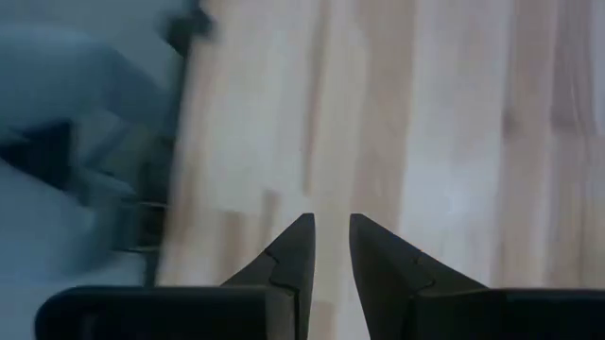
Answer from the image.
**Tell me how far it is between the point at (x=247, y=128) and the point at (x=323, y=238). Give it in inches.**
5.2

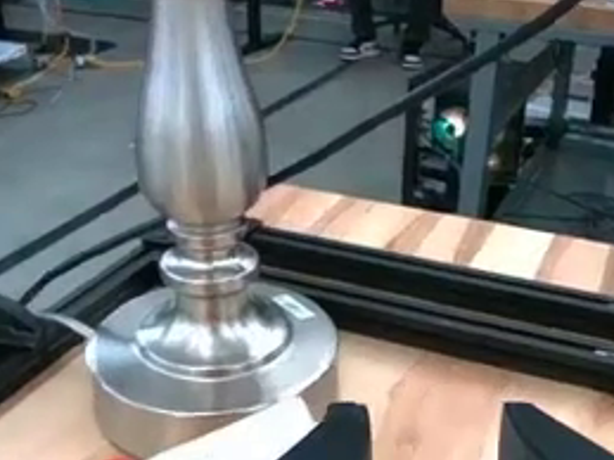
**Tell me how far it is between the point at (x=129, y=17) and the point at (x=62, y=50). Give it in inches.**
34.0

